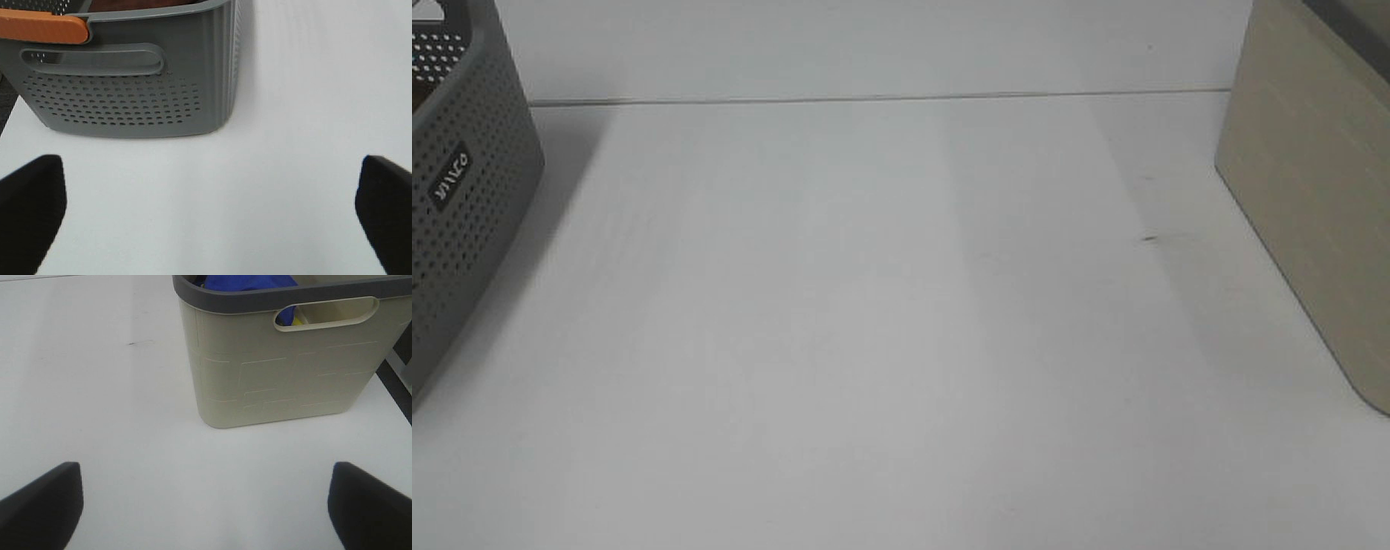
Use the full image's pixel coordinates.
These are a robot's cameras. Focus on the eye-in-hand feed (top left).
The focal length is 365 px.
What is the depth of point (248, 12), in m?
0.554
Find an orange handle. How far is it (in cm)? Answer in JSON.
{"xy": [29, 23], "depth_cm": 27.3}
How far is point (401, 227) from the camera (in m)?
0.098
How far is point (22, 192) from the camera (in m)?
0.095
